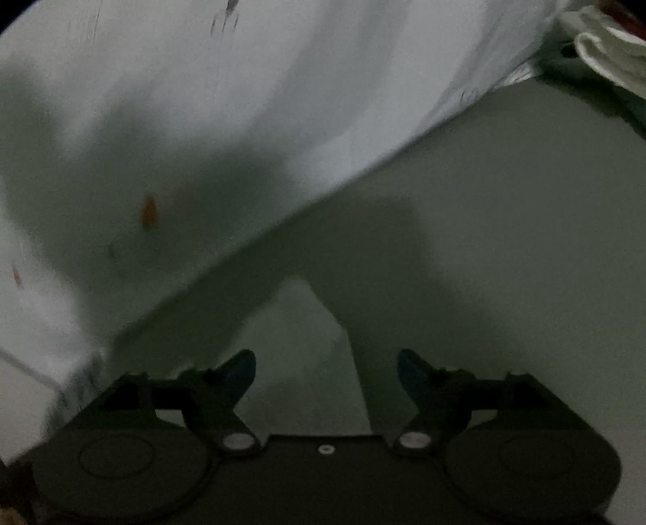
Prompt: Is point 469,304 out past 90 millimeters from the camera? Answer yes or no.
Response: Yes

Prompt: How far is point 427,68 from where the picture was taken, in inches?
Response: Roughly 11.5 inches

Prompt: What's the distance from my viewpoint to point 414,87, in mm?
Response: Roughly 311 millimeters

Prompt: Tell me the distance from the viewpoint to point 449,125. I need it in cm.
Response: Roughly 33.9 centimeters

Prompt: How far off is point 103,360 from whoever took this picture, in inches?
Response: Roughly 20.7 inches

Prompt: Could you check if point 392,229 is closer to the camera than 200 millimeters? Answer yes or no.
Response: No

